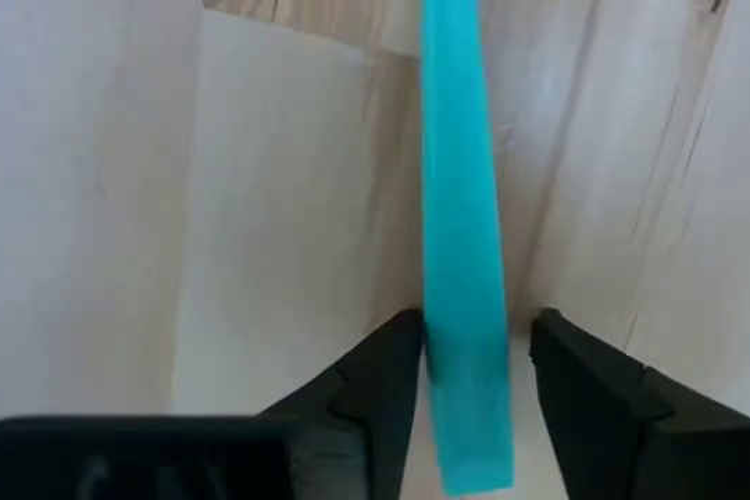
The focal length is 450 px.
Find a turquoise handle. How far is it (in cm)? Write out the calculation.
Pixel: (464, 307)
Opposite edges: (423, 248), (498, 243)
Apparent span = √((498 − 423)² + (248 − 243)²) = 75 px
Actual span ≈ 1.5 cm
Distance = focal length × actual span ÷ apparent span = 450 × 1.5 ÷ 75 = 9.0 cm
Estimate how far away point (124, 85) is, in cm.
8.4
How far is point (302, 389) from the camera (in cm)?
6.6
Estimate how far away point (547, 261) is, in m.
0.100
